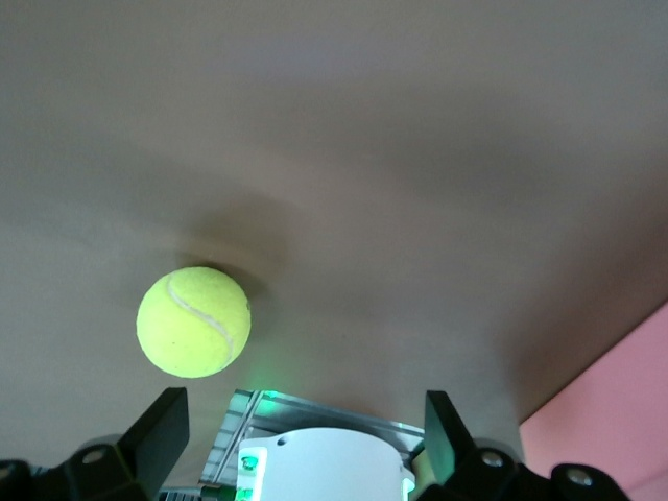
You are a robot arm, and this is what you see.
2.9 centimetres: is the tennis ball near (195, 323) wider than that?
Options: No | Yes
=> Yes
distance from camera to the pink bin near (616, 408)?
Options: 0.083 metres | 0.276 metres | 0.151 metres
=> 0.276 metres
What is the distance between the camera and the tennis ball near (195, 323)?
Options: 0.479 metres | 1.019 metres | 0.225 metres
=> 0.225 metres
